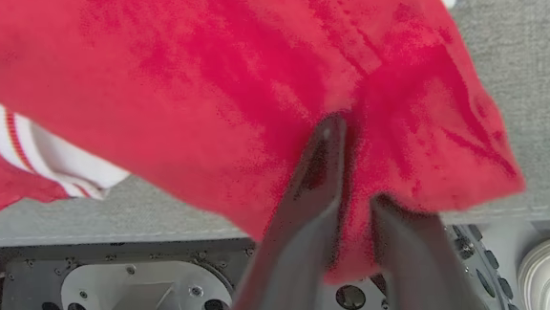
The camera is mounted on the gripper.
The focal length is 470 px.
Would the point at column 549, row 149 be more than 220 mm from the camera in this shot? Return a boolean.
False
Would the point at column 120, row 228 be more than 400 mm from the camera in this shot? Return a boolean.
False
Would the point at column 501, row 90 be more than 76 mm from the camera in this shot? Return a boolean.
True
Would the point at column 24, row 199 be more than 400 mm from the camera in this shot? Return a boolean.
False
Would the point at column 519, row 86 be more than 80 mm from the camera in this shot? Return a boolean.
True
